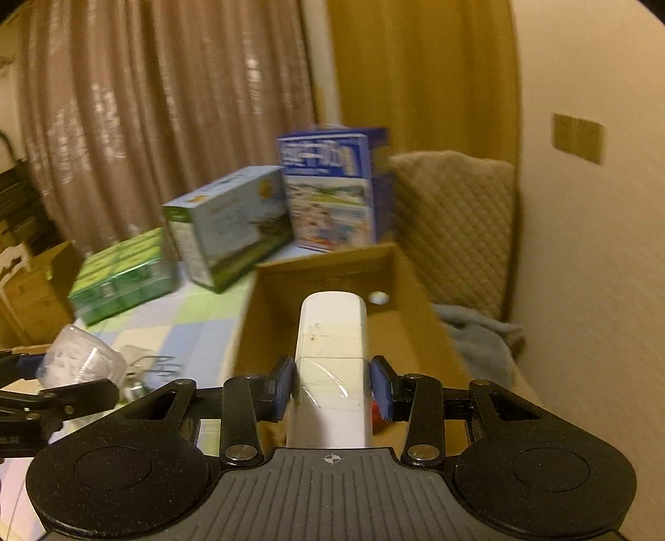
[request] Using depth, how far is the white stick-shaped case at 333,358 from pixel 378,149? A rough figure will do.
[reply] about 20 in
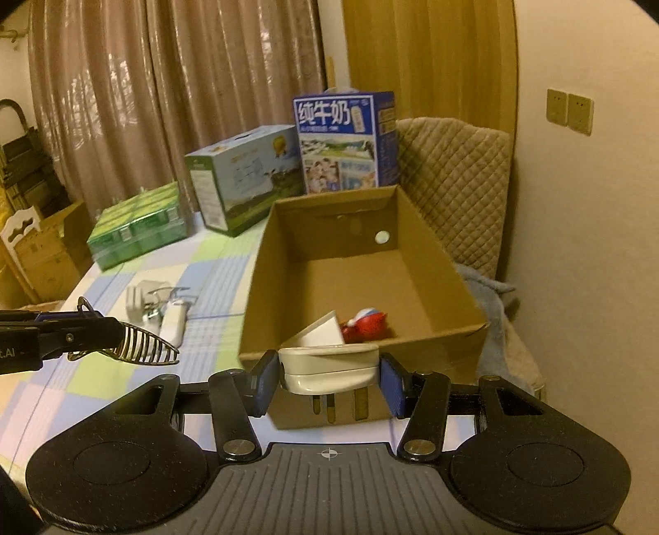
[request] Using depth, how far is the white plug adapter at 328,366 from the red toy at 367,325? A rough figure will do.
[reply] about 10 in
